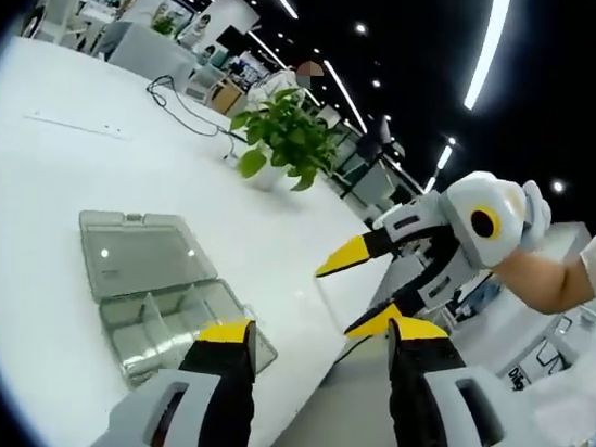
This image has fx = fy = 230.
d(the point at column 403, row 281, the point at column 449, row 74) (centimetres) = 318
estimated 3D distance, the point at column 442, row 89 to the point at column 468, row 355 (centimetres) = 373
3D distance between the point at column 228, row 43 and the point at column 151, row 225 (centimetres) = 396
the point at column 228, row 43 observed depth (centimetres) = 276
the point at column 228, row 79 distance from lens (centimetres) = 398
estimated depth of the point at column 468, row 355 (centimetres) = 149
